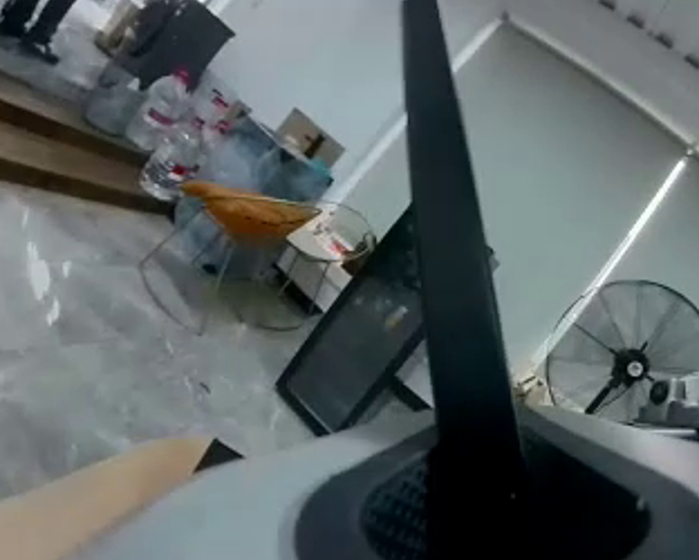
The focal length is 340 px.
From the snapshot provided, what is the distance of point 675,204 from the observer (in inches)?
57.21

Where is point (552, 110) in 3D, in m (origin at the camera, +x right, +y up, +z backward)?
(1.301, 1.171, -1.816)

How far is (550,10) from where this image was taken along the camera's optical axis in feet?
5.217

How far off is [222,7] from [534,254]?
3.806 meters

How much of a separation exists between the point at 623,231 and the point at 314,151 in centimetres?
214.5

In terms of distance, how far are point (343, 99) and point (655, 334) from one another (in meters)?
2.425

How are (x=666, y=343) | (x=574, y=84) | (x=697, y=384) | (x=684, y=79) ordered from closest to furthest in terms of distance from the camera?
(x=697, y=384) → (x=666, y=343) → (x=684, y=79) → (x=574, y=84)

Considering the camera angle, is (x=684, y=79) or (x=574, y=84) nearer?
(x=684, y=79)

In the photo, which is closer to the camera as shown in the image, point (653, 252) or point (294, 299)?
point (653, 252)

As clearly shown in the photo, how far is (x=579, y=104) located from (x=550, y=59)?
0.434 meters

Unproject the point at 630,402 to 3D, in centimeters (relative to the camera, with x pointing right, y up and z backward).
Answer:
(116.9, -60.4, -110.8)

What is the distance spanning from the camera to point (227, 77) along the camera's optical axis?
282.1cm

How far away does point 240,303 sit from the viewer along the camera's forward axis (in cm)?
201.2

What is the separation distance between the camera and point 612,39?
4.457ft

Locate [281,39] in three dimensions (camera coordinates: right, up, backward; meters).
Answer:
(-0.723, 1.962, -2.594)

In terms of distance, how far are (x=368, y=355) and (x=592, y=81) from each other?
2316 millimetres

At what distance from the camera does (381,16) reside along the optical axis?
219.2 centimetres

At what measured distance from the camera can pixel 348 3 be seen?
2.331 m

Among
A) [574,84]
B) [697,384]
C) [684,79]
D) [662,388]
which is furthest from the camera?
[574,84]

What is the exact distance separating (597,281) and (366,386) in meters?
1.555

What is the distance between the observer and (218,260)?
2036 millimetres

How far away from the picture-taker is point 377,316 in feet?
4.467
